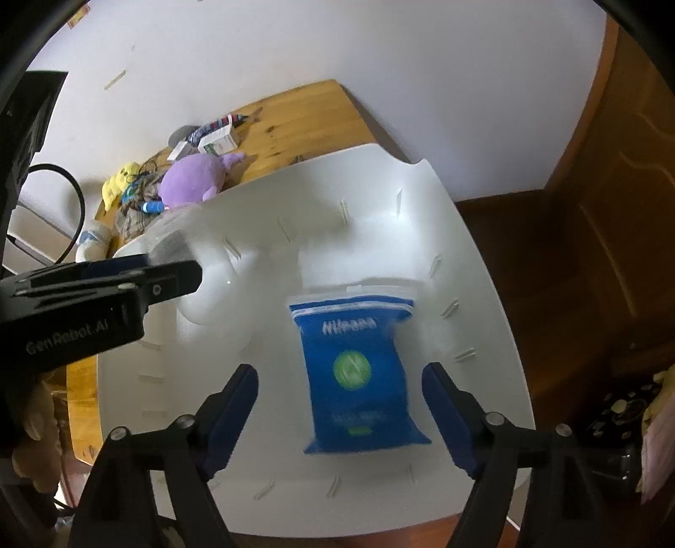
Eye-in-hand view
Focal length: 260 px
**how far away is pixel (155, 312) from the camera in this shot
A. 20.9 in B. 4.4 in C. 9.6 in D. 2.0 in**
C.

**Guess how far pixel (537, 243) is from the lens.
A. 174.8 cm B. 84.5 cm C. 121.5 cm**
B.

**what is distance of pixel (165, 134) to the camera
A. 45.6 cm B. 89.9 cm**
A.

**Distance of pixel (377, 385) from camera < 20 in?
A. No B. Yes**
B.

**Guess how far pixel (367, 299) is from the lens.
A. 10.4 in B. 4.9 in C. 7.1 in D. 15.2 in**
C.

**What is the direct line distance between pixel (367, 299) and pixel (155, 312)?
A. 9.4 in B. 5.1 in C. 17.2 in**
A.

